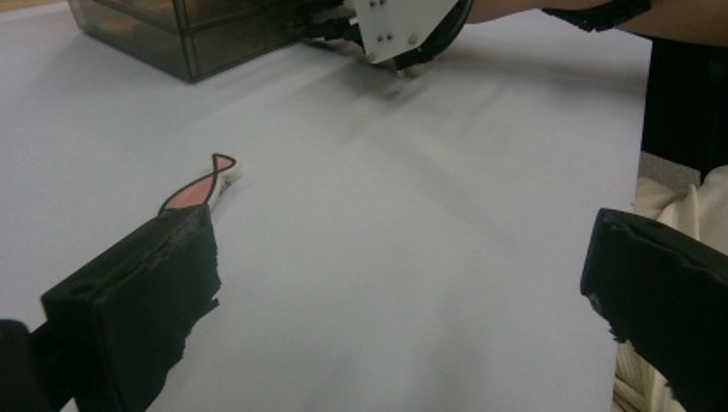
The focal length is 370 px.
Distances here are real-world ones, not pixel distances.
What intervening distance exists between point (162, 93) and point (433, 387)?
251 millimetres

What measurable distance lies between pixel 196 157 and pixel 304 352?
0.133 m

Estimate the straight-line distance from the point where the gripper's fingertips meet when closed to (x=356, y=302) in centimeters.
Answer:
5.9

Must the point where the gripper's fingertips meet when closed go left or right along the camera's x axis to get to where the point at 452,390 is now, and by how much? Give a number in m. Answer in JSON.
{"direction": "right", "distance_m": 0.023}

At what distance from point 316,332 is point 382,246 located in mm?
55

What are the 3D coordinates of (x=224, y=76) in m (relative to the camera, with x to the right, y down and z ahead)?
(-0.107, -0.100, 0.284)

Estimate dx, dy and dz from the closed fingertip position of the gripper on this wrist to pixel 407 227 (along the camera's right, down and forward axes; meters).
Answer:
(0.013, 0.004, 0.082)

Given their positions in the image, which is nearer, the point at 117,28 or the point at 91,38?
the point at 117,28

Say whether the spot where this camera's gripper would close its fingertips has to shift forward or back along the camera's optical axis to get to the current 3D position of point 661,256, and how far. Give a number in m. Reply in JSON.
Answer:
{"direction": "back", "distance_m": 0.047}

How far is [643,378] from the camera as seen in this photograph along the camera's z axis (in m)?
0.160

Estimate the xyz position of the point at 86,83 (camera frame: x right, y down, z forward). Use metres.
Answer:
(-0.192, -0.085, 0.256)

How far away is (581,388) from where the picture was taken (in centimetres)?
14.5

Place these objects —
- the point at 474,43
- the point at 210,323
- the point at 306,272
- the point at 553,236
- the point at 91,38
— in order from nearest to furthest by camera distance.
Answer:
the point at 210,323 → the point at 306,272 → the point at 553,236 → the point at 91,38 → the point at 474,43

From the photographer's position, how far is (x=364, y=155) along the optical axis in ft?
0.770

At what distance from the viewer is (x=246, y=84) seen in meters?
0.280

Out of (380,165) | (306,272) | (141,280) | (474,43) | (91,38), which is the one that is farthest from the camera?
(474,43)

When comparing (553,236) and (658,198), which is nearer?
(553,236)

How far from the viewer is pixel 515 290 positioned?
0.574 ft

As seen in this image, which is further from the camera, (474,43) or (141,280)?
(474,43)

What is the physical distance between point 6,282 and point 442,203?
0.200 m

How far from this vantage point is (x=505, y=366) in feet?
0.484

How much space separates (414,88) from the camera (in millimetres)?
310

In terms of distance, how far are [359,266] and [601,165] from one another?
0.200 meters

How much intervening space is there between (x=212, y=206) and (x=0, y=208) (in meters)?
0.093

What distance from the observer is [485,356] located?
15.0 cm

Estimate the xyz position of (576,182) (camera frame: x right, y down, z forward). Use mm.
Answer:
(139, -15, 243)

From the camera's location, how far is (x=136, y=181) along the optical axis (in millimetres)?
195
